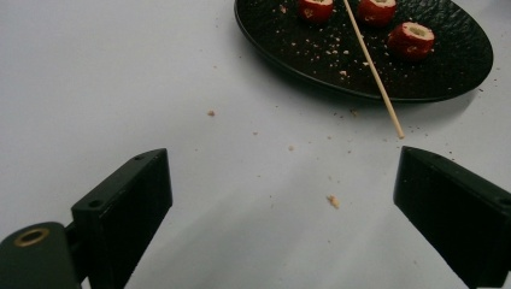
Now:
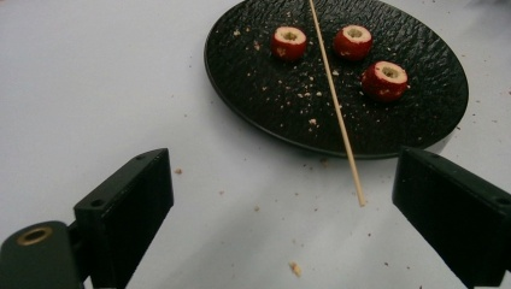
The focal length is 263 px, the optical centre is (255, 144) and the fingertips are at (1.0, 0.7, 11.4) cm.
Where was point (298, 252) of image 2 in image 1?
[334, 187]
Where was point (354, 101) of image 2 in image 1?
[381, 60]
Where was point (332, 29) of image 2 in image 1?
[354, 0]
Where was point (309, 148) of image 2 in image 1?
[343, 90]
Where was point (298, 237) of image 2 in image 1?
[333, 175]
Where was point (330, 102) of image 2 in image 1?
[358, 59]
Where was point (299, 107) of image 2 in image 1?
[328, 61]
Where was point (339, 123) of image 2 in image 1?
[372, 72]
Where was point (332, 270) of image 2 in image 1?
[369, 204]
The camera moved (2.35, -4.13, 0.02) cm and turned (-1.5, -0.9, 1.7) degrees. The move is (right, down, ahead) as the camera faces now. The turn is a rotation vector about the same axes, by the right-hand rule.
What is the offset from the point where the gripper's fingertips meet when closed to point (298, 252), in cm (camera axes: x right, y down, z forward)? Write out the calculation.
Same point in image 1: (334, 187)
Lens distortion: small
Corrected for the turn = (334, 187) rotated by (1.5, 0.9, -1.7) degrees = (339, 178)
Disparity in y = 178 − 252 = -74 px
Pixels from centre = 178 − 144 = 34 px
Depth = (focal length × move down − pixels from centre × move ahead) / disparity = (263 × (-4.13) − 34 × 0.02) / (-74) = (-1086.19 − 0.68) / (-74) = -1086.87 / (-74) = 14.7 cm
Right of the camera = (x − centre x) × depth / focal length = (298 − 255) × 14.7 / 263 = 2.4 cm
Down from the camera = (y − centre y) × depth / focal length = (252 − 144) × 14.7 / 263 = 6.0 cm
Offset = (right, down, depth) − fingertips = (2.4, 6.0, 14.7) − (1.0, 0.7, 11.4) = (1.4, 5.3, 3.3) cm
If I closed now, would that point be between the fingertips? no
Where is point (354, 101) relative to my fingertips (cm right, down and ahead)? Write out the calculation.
Same point in image 1: (381, 60)
Lens distortion: small
Corrected for the turn = (381, 60) rotated by (1.5, 0.9, -1.7) degrees = (385, 48)
Disparity in y = 48 − 101 = -53 px
Pixels from centre = 48 − 144 = -96 px
Depth = (focal length × move down − pixels from centre × move ahead) / disparity = (263 × (-4.13) − (-96) × 0.02) / (-53) = (-1086.19 − (-1.92)) / (-53) = -1084.27 / (-53) = 20.5 cm
Right of the camera = (x − centre x) × depth / focal length = (354 − 255) × 20.5 / 263 = 7.7 cm
Down from the camera = (y − centre y) × depth / focal length = (101 − 144) × 20.5 / 263 = -3.4 cm
Offset = (right, down, depth) − fingertips = (7.7, -3.4, 20.5) − (1.0, 0.7, 11.4) = (6.7, -4.1, 9.1) cm
If I closed now, would that point be between the fingertips? no
